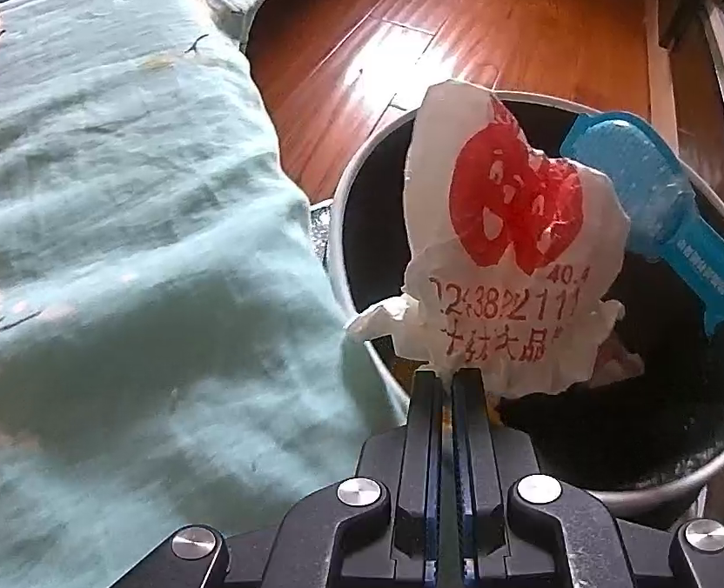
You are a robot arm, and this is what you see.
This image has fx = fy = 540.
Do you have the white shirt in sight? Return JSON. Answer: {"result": false}
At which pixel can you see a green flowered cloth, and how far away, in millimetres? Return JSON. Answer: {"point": [89, 263], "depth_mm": 154}
